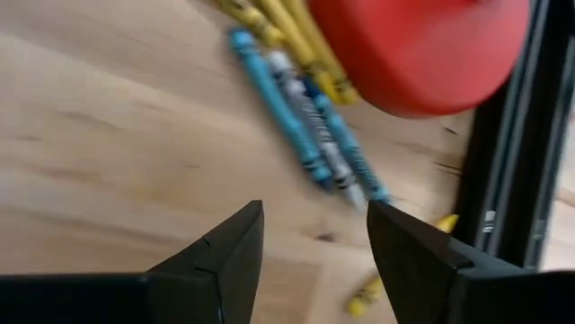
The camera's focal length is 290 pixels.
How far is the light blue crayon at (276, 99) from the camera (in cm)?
14.2
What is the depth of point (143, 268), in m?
0.123
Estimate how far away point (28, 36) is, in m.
0.107
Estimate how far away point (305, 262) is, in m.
0.154
